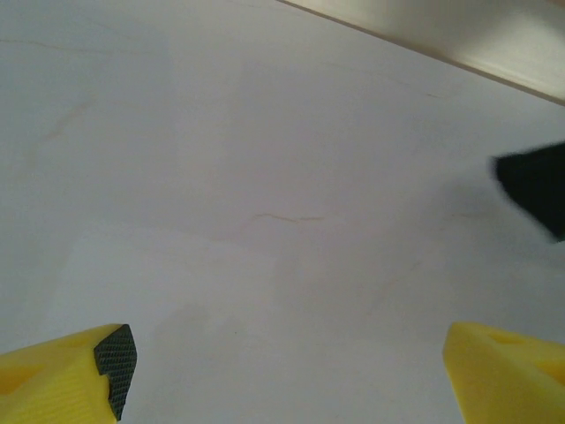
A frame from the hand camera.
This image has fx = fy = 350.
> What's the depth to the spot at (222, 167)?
36.7 cm
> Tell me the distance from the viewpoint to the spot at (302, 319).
34.4 cm
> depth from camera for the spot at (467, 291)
40.1 cm
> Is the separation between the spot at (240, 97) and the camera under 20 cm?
No
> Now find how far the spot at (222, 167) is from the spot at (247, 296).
13.6 cm
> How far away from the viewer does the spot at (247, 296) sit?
33.7 cm
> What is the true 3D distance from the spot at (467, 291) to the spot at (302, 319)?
20.4 cm
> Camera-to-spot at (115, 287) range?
31.1 cm
